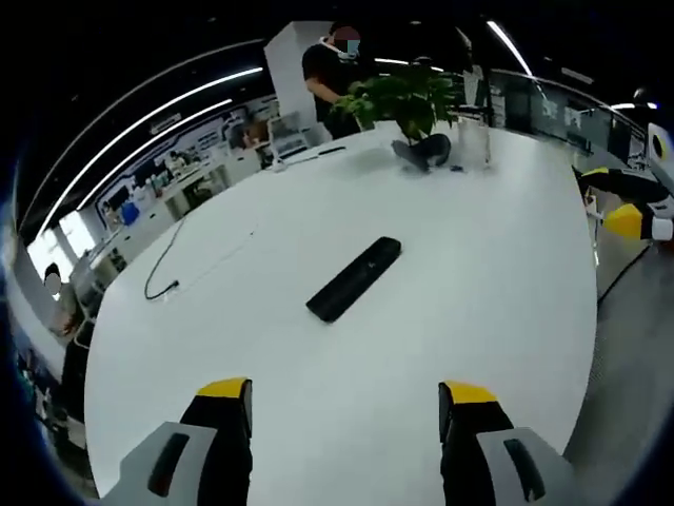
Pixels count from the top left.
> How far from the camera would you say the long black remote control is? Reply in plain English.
The camera sees the long black remote control at a depth of 26.0 cm.
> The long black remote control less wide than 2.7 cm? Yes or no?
No.
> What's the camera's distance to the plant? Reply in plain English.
Relative to the camera, the plant sits at a depth of 42.4 cm.
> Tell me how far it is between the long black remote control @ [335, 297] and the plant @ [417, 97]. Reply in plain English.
The long black remote control @ [335, 297] and the plant @ [417, 97] are 53.4 cm apart.
